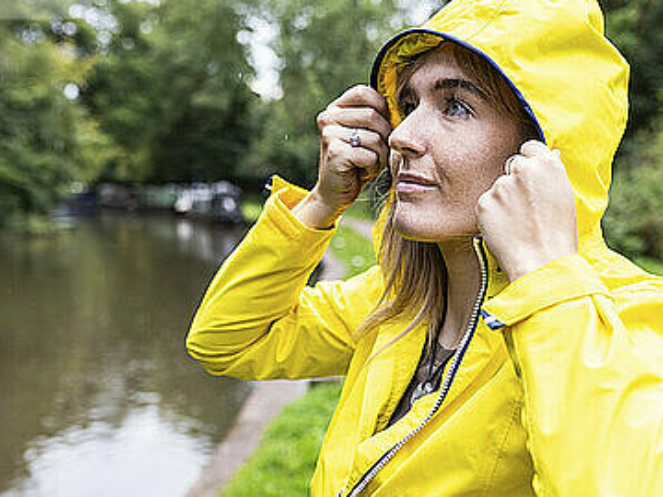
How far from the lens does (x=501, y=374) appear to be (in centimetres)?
118

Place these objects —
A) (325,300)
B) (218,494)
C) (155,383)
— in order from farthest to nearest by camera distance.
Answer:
(155,383) > (218,494) > (325,300)

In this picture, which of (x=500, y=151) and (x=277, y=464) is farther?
(x=277, y=464)

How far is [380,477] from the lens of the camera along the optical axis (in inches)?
49.4

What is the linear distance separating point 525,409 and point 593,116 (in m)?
0.52

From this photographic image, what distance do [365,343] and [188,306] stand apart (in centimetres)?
1001

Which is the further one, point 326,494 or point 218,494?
point 218,494

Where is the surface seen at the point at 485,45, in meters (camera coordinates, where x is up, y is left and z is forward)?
(0.33, -0.25, 1.23)

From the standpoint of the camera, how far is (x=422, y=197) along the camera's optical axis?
1.30 m

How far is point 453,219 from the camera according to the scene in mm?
1301

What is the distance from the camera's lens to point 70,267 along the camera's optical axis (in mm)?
16068

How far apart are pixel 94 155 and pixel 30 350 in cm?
2349

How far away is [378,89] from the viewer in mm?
1576

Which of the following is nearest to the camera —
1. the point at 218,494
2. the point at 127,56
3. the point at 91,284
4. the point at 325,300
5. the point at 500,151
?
the point at 500,151

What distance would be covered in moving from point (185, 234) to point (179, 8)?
15420 millimetres

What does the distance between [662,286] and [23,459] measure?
5.21 m

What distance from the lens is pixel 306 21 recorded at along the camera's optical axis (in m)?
28.0

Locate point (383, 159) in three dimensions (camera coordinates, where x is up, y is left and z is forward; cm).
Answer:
(18, -11, 152)

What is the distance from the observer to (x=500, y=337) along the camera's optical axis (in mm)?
1222

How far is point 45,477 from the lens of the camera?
16.8 ft

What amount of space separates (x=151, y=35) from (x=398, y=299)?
4164 centimetres

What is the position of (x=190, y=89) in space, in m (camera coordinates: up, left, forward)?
(7.74, 6.82, 37.57)

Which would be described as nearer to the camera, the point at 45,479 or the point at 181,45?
the point at 45,479
